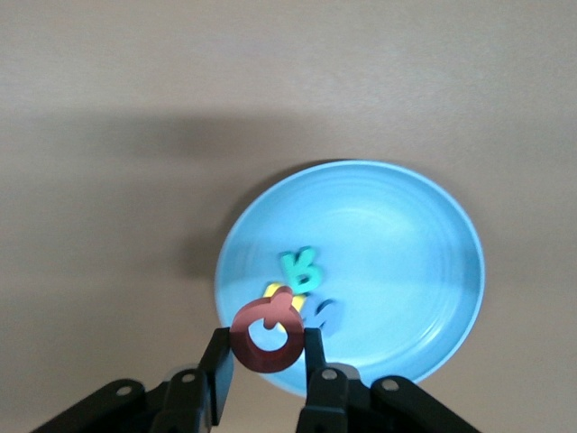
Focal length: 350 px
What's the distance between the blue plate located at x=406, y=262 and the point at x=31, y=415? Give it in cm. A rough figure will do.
~37 centimetres

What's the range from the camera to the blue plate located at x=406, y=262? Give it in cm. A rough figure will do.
~27 centimetres

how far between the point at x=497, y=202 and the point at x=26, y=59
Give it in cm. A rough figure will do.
~35 centimetres

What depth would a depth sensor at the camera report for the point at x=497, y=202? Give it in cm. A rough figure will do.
~26 centimetres

